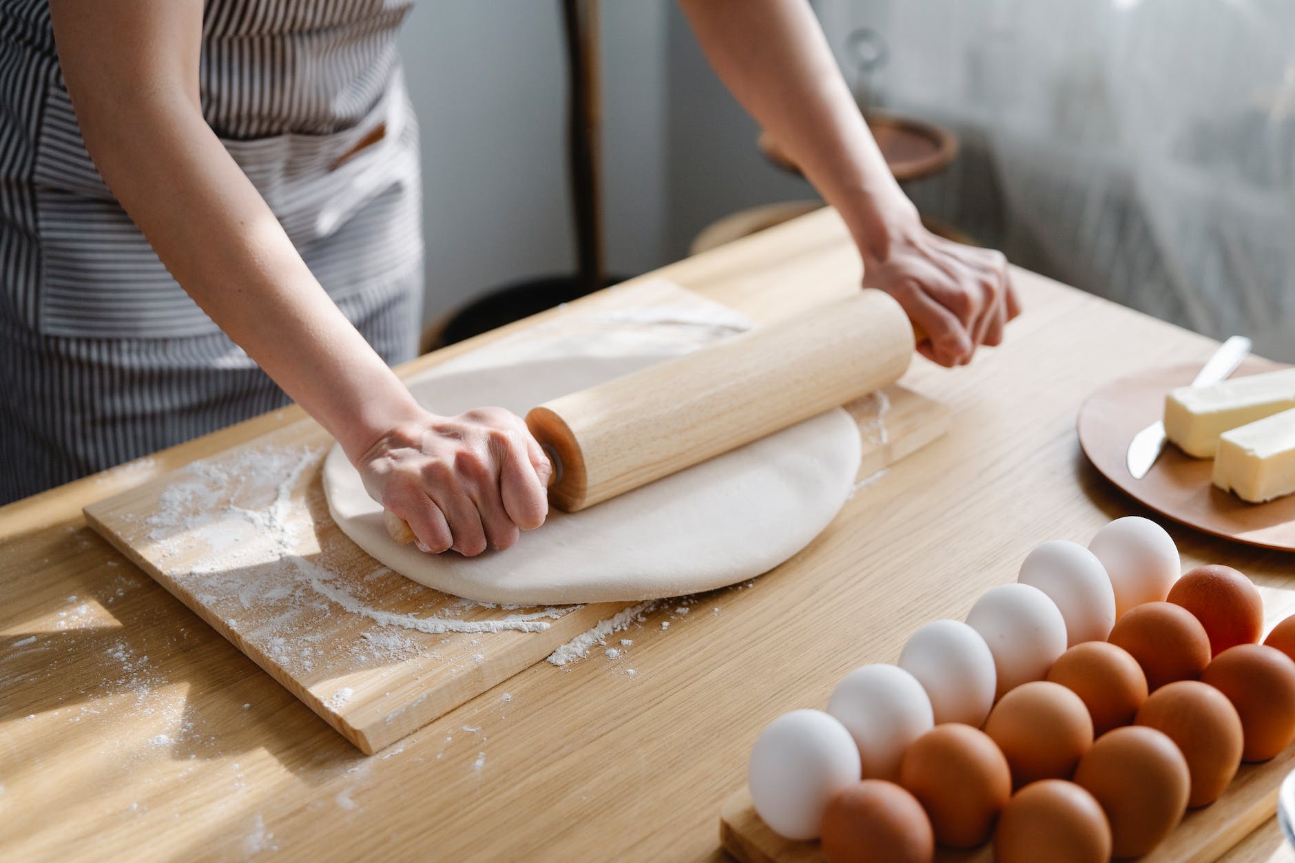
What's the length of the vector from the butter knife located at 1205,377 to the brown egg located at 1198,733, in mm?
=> 357 mm
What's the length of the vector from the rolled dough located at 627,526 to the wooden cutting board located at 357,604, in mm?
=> 147 mm
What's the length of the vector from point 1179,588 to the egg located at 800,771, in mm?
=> 219 mm
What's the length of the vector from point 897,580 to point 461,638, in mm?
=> 230 mm
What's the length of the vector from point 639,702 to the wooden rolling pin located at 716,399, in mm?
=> 195 mm
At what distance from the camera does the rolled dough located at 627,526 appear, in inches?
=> 34.5 in
